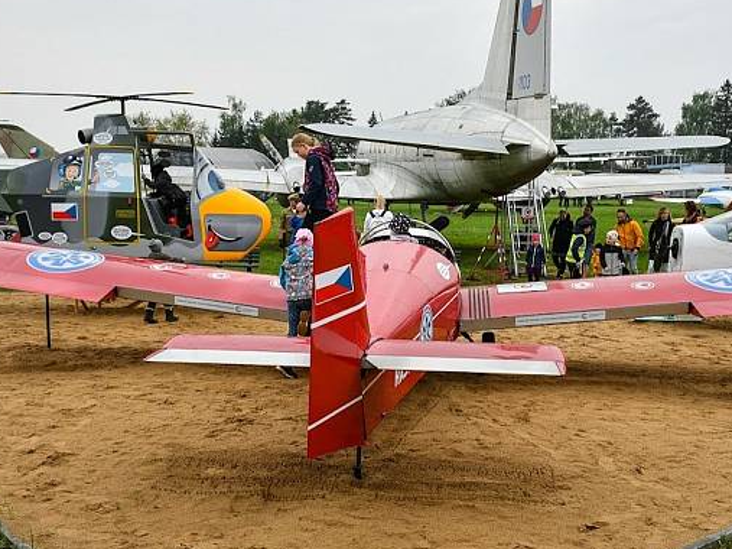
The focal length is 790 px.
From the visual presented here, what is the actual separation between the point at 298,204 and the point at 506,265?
781 centimetres

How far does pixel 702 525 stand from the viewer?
4.88 m

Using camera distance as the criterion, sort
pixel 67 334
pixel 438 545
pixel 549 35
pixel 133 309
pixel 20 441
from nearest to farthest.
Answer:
pixel 438 545 → pixel 20 441 → pixel 67 334 → pixel 133 309 → pixel 549 35

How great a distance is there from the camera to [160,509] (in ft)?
17.3

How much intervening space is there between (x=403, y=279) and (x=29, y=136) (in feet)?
114

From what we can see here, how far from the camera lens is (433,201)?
2021cm

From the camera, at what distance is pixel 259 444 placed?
6.59m

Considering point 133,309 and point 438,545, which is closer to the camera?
point 438,545

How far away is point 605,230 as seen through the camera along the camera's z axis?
29158 mm

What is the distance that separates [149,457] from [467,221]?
3001 cm

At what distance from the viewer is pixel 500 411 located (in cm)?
765

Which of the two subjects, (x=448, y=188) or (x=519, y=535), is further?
(x=448, y=188)

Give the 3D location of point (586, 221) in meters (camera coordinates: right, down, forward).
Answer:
(4.52, -1.08, 15.98)

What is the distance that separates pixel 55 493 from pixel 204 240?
25.0ft

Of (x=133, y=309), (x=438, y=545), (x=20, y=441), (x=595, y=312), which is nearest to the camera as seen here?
(x=438, y=545)

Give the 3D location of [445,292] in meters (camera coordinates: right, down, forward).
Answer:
(0.81, 0.19, 8.01)

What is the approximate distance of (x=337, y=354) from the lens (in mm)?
5084

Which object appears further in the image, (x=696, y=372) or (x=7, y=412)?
(x=696, y=372)

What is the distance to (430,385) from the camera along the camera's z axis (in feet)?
28.1

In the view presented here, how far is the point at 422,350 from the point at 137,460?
2.59 m

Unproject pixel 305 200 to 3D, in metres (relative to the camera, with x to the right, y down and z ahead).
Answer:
(-0.63, -0.78, 8.30)

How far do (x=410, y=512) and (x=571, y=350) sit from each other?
5753mm

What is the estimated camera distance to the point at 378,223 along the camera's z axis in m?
9.37
